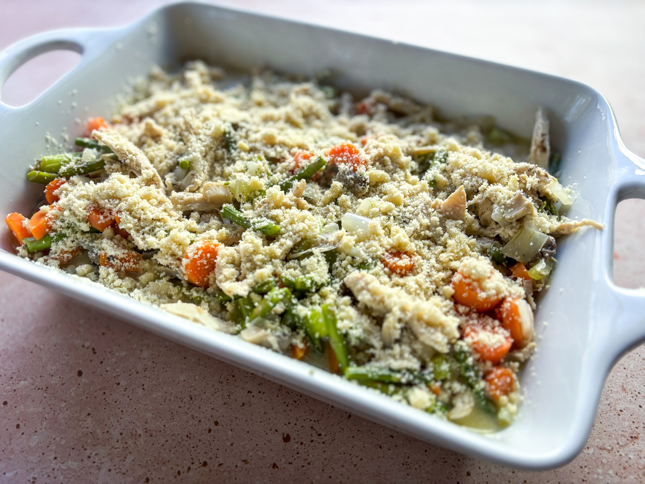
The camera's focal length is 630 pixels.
(1) distance camera the chicken piece at (405, 310)
Answer in millimetres. Roughly is fine.
Solution: 295 millimetres
(2) Find the distance between the chopped green vegetable piece at (472, 376) and the camera. Answer in millimetres. Roughly is fine.
Solution: 291 millimetres
(3) Which of the sliced carrot at (517, 320) and pixel (303, 104) is at the greater distance from the camera?
Solution: pixel (303, 104)
(4) The orange carrot round at (472, 294) — depth in millimetres? Roughly is fine.
Solution: 306 millimetres
(5) Give me the range from the camera to pixel (331, 348). Answer in millimetres. Roughly is fine.
Solution: 301 millimetres
(6) From the camera, how far is pixel (122, 51) in millimetres? Roughly is fine.
Solution: 428 millimetres
(7) How far does the camera sit from pixel (41, 355) in millimetres? Roughly is fine.
Solution: 354 millimetres
(8) Taking depth into account, what's the distance between the chopped green vegetable piece at (472, 376) and the orange carrot round at (472, 294) in millimetres? Roughly is fine.
Solution: 40 millimetres
